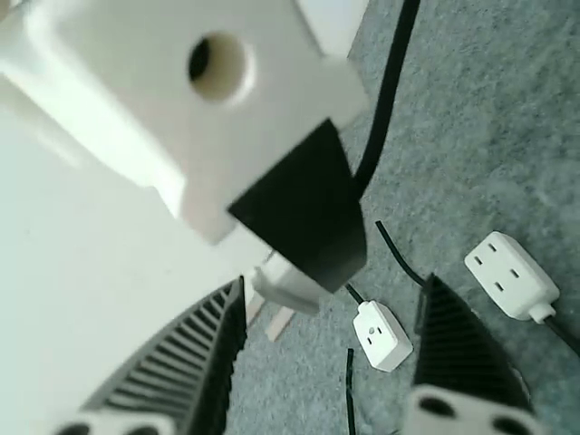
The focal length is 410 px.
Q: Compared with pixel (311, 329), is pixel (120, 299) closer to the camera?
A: no
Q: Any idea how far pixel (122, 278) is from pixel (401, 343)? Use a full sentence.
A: Measured in 3D, the distance from pixel (122, 278) to pixel (401, 343) is 339 mm.
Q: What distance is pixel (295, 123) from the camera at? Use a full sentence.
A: Seen from the camera, pixel (295, 123) lies at a depth of 69 mm.
